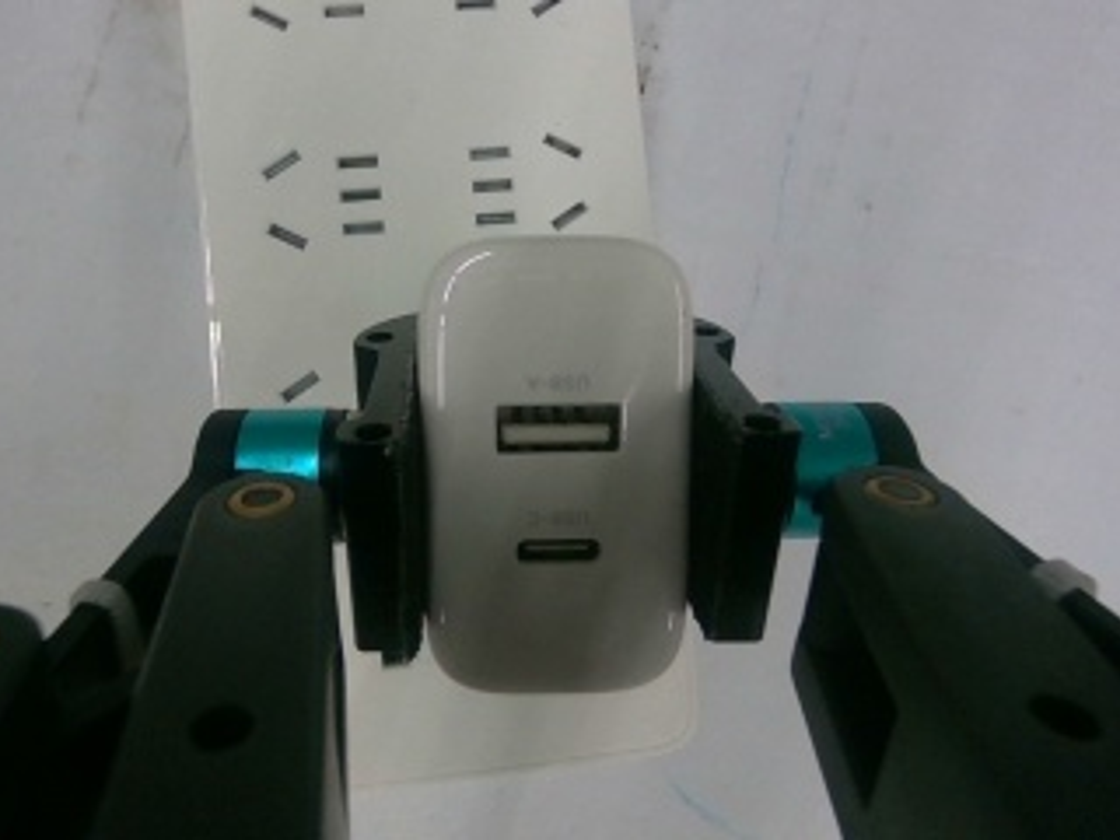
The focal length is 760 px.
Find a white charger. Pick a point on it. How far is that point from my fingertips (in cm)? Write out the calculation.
Where the fingertips would meet: at (535, 463), depth ≈ 11.2 cm
White charger: at (554, 320), depth ≈ 9.2 cm
Forward = object depth − fingertip depth = 9.2 − 11.2 = -2.0 cm
Right of the fingertips ≈ 0.1 cm
Down from the fingertips ≈ -1.8 cm
Straight-line distance = √(forward² + right² + down²) = √((-2.0)² + 0.1² + (-1.8)²) = 2.7 cm
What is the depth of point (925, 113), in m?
0.18
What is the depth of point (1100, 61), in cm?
18.8
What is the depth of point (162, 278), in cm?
17.0
